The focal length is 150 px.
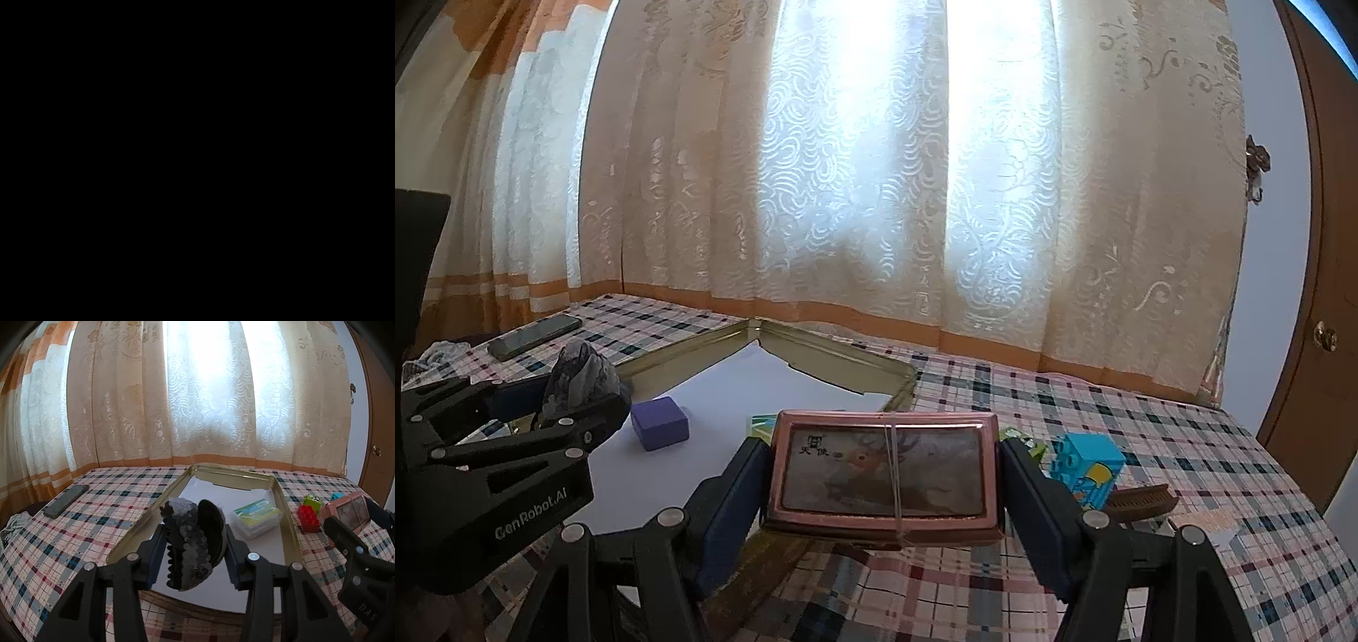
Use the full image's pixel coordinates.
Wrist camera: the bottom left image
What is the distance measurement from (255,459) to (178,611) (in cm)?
48.6

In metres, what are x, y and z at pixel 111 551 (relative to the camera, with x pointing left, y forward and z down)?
(0.084, 0.130, 0.063)

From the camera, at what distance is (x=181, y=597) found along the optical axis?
132 mm

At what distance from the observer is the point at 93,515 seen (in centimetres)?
26.3

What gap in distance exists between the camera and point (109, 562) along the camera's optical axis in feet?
0.394

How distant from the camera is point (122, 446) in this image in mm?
482

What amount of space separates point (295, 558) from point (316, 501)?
19.2 centimetres

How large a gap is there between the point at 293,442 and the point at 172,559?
0.524m

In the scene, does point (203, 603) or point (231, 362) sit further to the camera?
point (231, 362)

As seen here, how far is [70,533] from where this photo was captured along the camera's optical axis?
20.8cm

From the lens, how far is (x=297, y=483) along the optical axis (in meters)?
0.383

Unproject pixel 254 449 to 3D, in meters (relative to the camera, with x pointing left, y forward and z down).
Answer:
(-0.199, 0.450, -0.131)

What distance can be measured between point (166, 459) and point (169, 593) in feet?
1.388

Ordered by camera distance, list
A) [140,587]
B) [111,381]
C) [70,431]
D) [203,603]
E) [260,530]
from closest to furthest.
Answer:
[140,587], [203,603], [260,530], [111,381], [70,431]

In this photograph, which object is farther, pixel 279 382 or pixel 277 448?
pixel 277 448

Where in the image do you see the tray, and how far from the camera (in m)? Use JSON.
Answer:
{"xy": [287, 516], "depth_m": 0.189}

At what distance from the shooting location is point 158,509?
0.736 ft

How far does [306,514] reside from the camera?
224 millimetres
